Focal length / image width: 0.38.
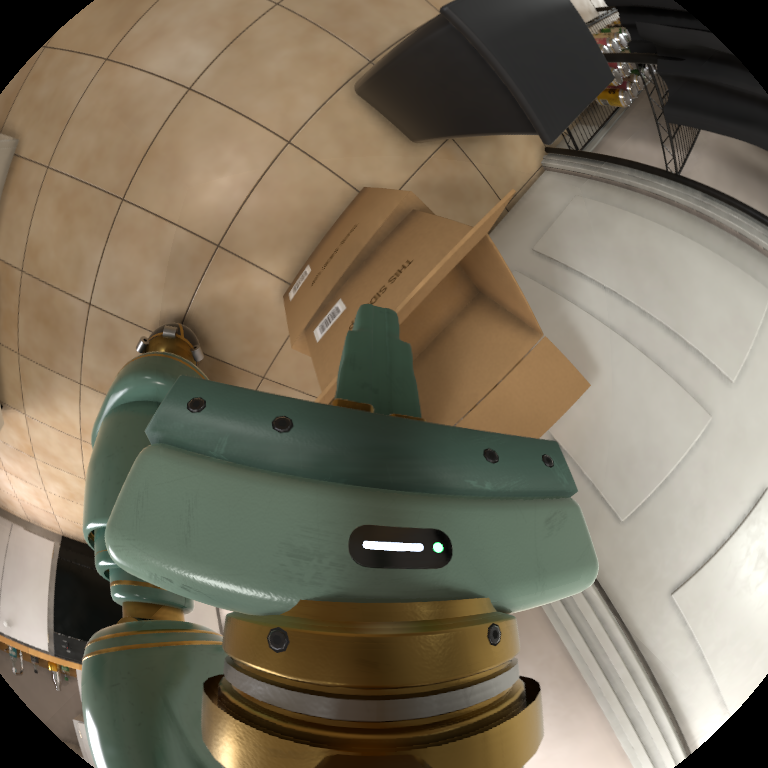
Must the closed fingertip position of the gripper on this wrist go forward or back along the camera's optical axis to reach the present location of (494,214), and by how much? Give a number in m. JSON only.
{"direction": "forward", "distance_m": 0.045}

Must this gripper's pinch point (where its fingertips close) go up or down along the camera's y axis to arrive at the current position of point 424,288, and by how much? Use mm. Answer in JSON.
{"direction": "up", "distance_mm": 47}

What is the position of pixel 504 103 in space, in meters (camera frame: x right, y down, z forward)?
(0.171, -0.397, 0.246)

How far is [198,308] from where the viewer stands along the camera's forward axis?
0.643 meters

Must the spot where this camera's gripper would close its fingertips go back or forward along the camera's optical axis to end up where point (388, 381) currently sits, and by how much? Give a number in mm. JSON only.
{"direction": "back", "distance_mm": 49}

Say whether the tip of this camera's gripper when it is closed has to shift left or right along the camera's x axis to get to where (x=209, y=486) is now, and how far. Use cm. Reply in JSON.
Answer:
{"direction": "left", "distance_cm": 2.6}

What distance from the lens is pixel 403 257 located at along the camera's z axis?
1.282 ft

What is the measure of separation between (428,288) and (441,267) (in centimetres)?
5.6

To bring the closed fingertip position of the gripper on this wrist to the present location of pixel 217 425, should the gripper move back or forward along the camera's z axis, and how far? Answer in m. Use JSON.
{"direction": "back", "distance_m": 0.096}

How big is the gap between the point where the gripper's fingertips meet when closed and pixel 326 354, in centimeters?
28.9

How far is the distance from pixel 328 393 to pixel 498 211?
0.218 m

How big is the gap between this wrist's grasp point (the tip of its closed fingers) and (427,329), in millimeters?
482

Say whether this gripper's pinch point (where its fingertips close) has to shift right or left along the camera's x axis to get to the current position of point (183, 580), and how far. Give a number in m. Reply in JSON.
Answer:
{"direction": "left", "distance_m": 0.027}

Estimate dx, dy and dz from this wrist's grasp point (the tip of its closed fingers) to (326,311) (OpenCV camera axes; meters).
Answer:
(-0.095, -0.094, 0.339)

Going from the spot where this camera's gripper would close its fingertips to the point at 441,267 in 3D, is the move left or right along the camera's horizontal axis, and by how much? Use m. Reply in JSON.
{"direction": "right", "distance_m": 0.049}

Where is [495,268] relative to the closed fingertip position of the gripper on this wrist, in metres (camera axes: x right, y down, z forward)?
(0.167, -0.136, 0.229)

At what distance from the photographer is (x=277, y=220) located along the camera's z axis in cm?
59.1

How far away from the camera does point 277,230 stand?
0.607 m

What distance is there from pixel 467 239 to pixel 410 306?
0.277 feet

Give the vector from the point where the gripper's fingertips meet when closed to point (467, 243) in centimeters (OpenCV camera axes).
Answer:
(7.4, -8.5, 6.5)
